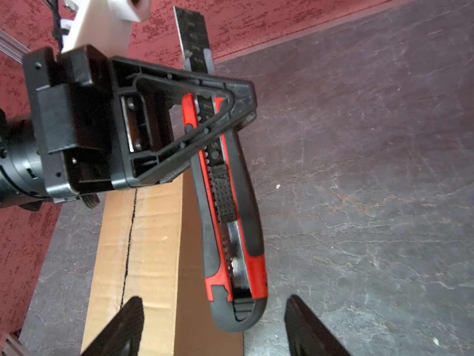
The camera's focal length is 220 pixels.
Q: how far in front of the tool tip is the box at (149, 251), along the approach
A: 11.6 cm
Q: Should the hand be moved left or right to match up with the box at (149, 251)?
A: left
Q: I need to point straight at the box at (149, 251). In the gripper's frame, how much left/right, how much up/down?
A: 6.3 cm left, 7.4 cm down
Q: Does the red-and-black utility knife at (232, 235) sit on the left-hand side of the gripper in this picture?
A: no
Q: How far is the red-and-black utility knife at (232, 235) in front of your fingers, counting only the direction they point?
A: 4.3 cm
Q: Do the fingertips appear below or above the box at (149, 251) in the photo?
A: below
